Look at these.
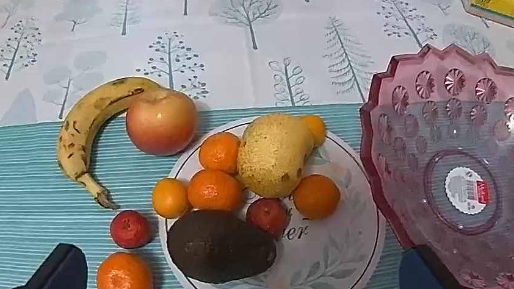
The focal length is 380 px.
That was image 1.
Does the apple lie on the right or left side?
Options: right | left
left
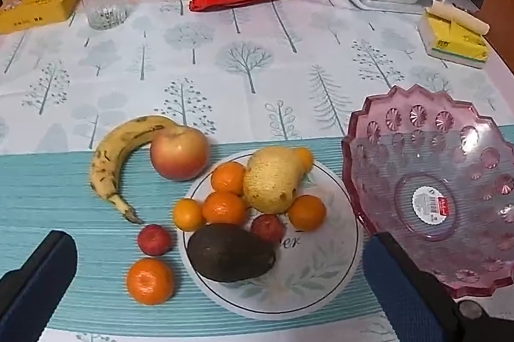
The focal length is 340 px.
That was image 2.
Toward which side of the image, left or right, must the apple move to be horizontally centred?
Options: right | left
right
